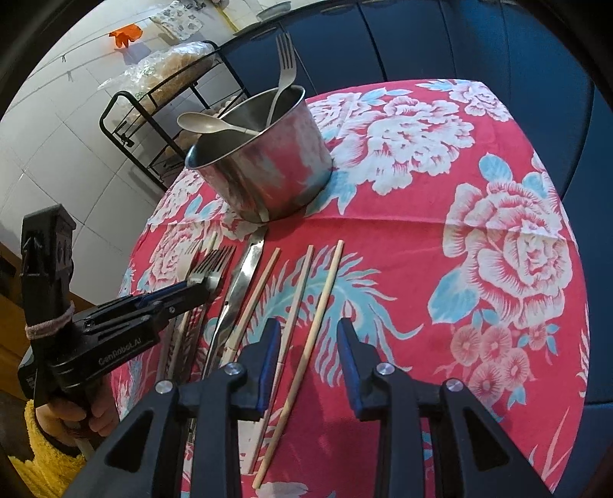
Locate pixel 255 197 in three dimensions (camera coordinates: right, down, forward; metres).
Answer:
(-0.042, -0.056, 0.183)

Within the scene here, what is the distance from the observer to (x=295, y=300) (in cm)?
15.8

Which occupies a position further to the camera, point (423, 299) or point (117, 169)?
point (117, 169)

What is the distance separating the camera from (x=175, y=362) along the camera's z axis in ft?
0.59

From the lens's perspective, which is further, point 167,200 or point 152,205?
point 152,205

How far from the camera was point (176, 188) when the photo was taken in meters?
0.37

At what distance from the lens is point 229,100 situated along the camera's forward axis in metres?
0.65

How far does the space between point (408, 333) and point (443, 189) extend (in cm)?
11.3

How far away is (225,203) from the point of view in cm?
25.5

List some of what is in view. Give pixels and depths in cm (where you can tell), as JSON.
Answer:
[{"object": "black wire rack", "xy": [151, 113]}, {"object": "chopsticks", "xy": [326, 299], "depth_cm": 15.0}]

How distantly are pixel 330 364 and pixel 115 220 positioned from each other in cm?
77.7

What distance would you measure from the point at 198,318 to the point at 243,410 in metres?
0.15

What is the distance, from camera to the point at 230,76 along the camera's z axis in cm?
91.7

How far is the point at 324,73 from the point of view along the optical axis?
89.4 cm

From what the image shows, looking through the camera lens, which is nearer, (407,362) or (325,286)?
(407,362)

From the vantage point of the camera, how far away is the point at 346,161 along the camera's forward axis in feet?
0.68

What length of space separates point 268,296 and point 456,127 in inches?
9.70

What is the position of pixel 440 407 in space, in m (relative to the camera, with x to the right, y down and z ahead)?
(0.045, 0.047, 0.060)
